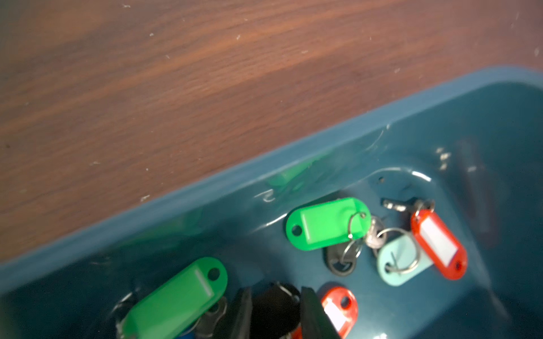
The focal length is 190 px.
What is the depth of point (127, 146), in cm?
10.5
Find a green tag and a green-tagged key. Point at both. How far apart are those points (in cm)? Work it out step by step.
Green tag: pixel (176, 304), depth ≈ 8.8 cm
Green-tagged key: pixel (317, 225), depth ≈ 10.6 cm
Gap across the image ≈ 7.6 cm
Depth gap = 10.6 - 8.8 = 1.8 cm
Straight-line distance = √(gap across the image² + depth gap²) = √(7.6² + 1.8²) = 7.8 cm
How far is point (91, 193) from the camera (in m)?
0.099
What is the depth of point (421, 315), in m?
0.112
